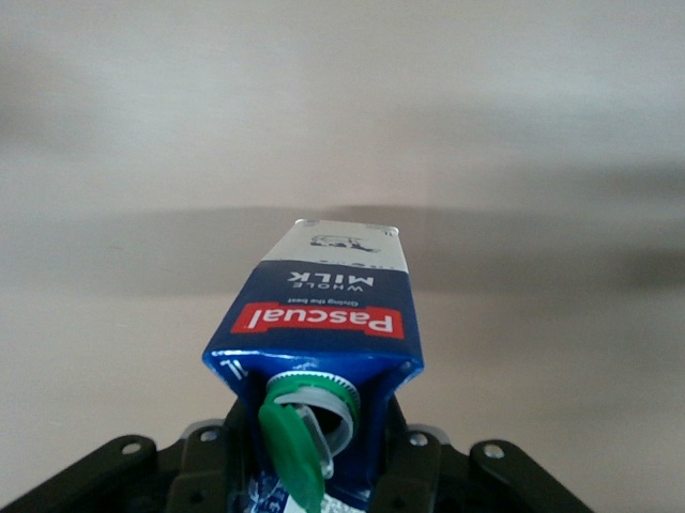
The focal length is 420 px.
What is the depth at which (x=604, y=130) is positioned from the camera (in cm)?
35.0

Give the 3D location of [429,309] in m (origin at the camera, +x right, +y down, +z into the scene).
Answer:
(0.082, 0.047, 0.404)

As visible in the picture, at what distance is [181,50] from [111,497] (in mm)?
325

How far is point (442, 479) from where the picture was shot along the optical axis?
4.21 inches

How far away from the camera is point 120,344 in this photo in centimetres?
41.1

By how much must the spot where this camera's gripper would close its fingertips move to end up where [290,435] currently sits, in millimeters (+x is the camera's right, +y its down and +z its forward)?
(-5, -14, -51)

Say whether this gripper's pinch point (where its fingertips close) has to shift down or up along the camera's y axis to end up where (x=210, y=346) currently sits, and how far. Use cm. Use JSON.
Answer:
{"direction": "up", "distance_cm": 3.7}

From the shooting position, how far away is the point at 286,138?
348 millimetres

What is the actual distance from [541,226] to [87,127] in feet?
1.321

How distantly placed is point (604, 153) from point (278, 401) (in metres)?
0.367

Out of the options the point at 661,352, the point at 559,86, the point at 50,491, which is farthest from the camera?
the point at 661,352

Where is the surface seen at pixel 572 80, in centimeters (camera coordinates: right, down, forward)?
(18.5, -14.8, 33.6)

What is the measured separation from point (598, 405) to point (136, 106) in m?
0.541

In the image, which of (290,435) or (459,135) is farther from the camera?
(459,135)

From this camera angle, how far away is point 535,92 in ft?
1.111

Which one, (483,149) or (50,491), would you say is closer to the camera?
(50,491)

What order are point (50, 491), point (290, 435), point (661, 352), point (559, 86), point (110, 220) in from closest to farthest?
point (50, 491)
point (290, 435)
point (559, 86)
point (110, 220)
point (661, 352)

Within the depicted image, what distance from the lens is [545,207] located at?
372 millimetres

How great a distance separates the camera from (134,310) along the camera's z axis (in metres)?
0.399

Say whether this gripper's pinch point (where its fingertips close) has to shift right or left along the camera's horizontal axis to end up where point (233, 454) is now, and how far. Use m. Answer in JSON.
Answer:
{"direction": "left", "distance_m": 0.021}

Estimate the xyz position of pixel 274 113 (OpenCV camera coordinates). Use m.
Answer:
(-0.059, -0.121, 0.341)

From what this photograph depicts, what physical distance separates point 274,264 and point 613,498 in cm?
55.1

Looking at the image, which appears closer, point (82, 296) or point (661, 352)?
point (82, 296)

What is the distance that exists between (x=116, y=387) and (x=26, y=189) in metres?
0.210

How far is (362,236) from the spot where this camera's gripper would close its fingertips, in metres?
0.101

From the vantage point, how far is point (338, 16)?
12.50 inches

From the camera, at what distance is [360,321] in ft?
0.453
